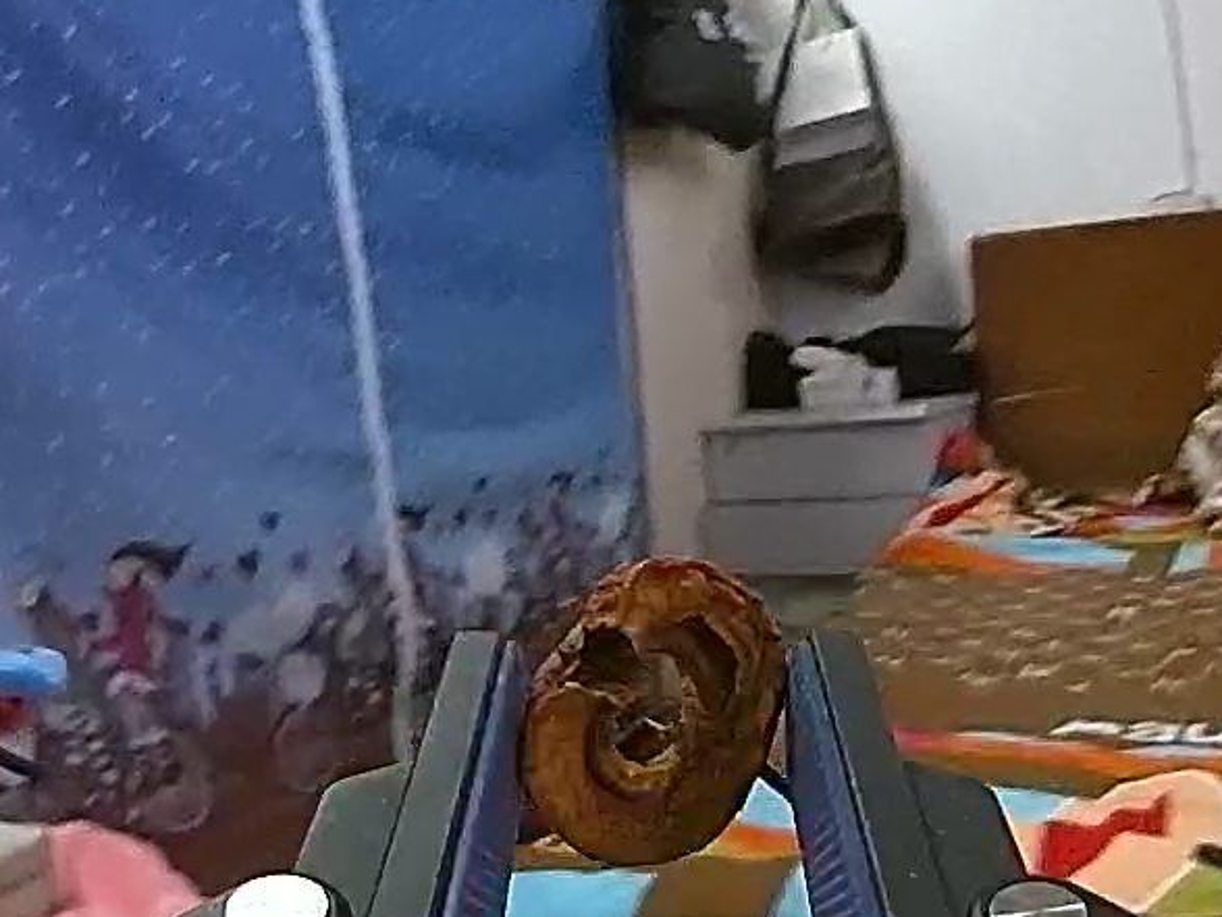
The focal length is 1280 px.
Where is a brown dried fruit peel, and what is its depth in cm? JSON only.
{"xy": [649, 741], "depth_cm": 11.6}
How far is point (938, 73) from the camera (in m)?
2.603
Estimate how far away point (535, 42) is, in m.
1.801
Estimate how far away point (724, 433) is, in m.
2.292
